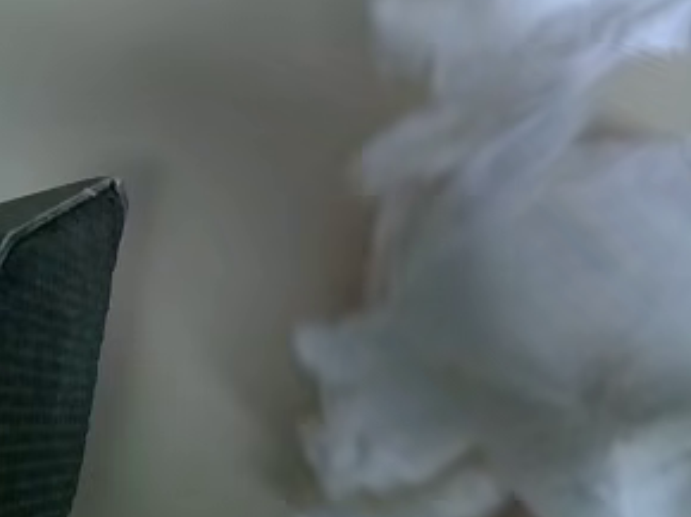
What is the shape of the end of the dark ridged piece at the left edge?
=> Angled, tapering to a point
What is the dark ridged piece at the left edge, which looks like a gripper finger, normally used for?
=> A gripper finger is normally used for grasping and holding objects.
How far away from the viewer does the point at x=553, y=349 sit? No need to be exact.
=> 0.10 m
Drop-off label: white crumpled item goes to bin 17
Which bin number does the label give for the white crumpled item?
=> Bin 17
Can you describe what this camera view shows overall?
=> A blurry, crumpled mass of white material fills much of the right side, in front of a plain greyish-beige surface. A dark, ridged piece with an angled tip comes in from the left edge and looks like part of the gripper.
Please report the distance between the lens and point x=573, y=91. No need to be exact.
=> 0.11 m
farther from camera: point x=34, y=403 or point x=449, y=322?
=> point x=449, y=322
